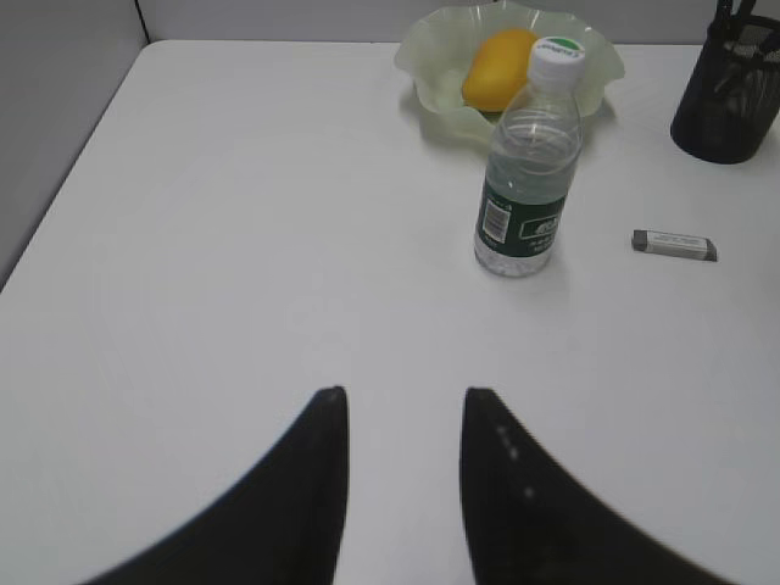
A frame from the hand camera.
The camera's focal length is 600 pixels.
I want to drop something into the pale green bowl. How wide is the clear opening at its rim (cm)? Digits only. 18.7
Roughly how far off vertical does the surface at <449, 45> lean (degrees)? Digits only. 34
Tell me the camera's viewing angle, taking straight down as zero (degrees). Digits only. 39
